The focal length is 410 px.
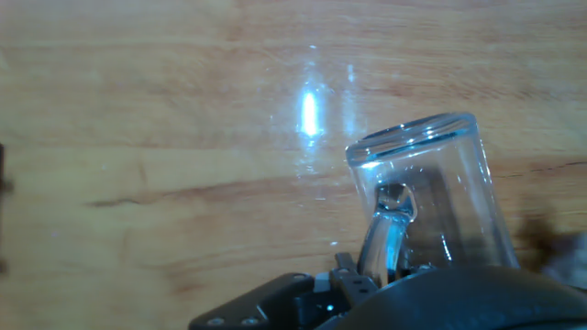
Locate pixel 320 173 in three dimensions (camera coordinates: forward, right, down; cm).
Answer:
(39.6, 2.0, 0.7)

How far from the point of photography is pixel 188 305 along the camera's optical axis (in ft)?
1.345

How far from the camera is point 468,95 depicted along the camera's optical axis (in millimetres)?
380

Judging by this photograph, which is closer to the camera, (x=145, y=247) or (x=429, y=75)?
(x=429, y=75)

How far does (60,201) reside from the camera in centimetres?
42.7

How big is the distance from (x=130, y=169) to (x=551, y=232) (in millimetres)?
401

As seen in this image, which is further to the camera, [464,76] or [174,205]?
[174,205]

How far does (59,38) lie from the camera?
1.409ft

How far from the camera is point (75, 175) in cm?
42.6

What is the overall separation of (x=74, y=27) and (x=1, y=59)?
0.292 ft

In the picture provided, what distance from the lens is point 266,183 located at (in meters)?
0.402

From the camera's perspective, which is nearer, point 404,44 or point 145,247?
point 404,44

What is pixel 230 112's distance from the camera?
40.7cm

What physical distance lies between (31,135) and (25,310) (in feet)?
0.597

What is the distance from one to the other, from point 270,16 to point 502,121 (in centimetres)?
23.7

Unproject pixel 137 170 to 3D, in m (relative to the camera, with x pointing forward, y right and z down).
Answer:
(0.418, -0.163, 0.004)

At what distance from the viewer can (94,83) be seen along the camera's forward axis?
1.392ft

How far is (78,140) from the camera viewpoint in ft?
1.397

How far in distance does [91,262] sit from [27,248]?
2.86 inches

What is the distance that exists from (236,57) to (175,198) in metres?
0.152

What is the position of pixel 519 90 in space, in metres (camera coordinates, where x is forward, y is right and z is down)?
(0.375, 0.198, -0.069)
